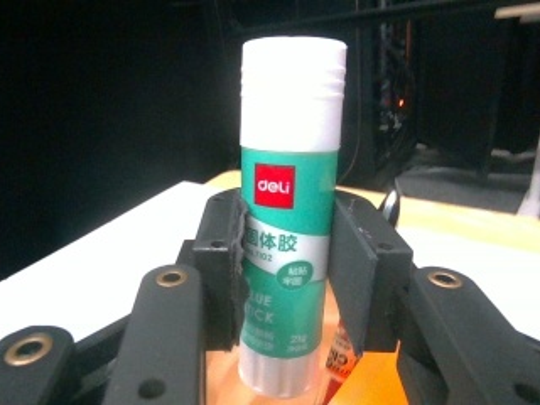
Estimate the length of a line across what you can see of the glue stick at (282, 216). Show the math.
Actual size ~ 2.0 cm
Endpoints: (248, 216), (331, 218)
Apparent size = sqrt((331 - 248)**2 + (218 - 216)**2) = 83 px
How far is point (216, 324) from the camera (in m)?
0.08
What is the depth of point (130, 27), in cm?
95.3
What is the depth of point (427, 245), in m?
0.31
